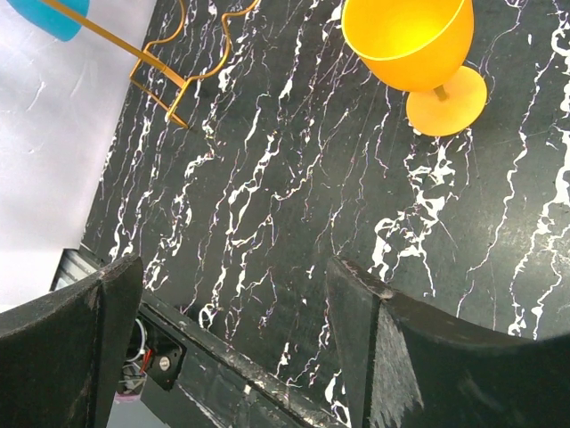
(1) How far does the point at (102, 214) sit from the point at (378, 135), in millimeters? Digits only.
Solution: 533
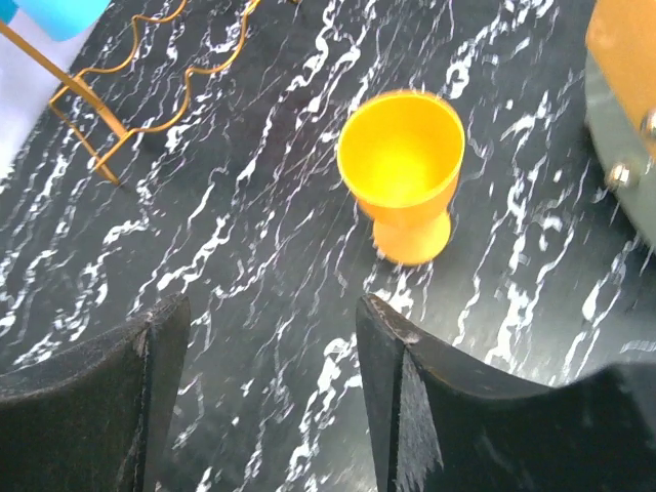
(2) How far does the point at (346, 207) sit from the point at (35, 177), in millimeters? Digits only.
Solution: 466
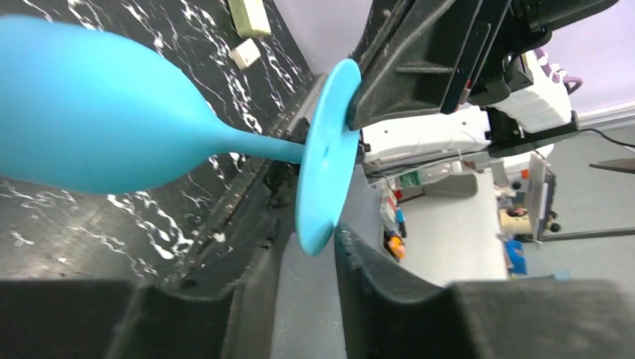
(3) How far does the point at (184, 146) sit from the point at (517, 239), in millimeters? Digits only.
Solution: 3115
